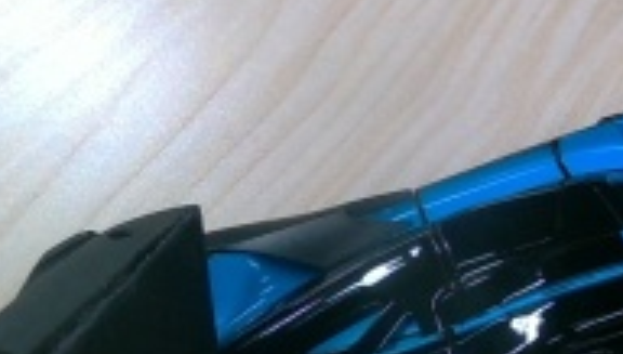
Depth estimate for pixel (614, 277), please.
Options: 9 cm | 4 cm | 2 cm | 1 cm
9 cm
Depth estimate for pixel (426, 115), please.
Options: 63 cm | 31 cm | 15 cm | 129 cm
15 cm
Depth estimate for the car at pixel (530, 342), please.
Options: 16 cm | 8 cm
8 cm
